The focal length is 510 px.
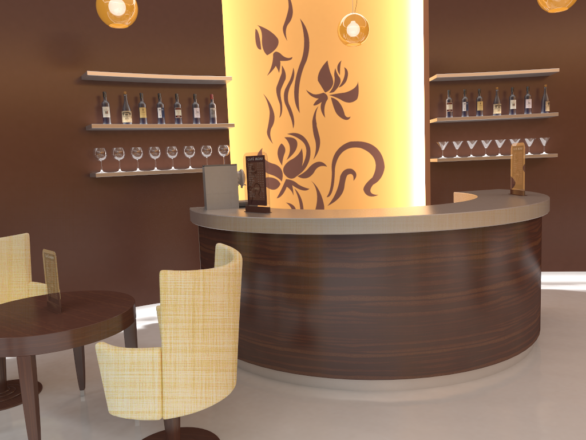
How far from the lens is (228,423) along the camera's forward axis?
9.31 ft

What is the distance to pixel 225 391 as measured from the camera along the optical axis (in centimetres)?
238

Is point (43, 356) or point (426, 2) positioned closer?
point (43, 356)

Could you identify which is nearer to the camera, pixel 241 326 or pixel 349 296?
pixel 349 296

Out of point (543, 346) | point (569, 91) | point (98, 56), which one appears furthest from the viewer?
point (569, 91)

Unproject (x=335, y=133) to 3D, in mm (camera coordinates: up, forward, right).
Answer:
(1053, 6163, 511)

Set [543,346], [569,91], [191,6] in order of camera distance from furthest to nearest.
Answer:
[569,91], [191,6], [543,346]

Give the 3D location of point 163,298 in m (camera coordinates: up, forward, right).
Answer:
(-0.32, 2.09, -0.53)

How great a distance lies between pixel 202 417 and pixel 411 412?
119 cm

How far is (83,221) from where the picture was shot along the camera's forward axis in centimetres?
462

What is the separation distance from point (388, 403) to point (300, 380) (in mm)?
590

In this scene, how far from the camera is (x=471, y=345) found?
10.4 ft

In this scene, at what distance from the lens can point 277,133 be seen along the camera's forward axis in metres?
6.04

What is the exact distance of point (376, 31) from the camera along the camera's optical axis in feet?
20.1

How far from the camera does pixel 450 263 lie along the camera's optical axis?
307 cm

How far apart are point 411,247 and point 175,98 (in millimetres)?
2886

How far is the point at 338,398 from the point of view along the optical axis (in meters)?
3.08

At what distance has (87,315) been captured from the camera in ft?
8.79

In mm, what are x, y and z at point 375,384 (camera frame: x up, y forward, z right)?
(-1018, 3153, 510)

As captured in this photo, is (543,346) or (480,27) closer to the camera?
(543,346)

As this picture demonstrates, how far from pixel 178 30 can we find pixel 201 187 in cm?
153

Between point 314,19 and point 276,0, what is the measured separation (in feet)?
1.62

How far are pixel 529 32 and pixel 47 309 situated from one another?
5.30 meters
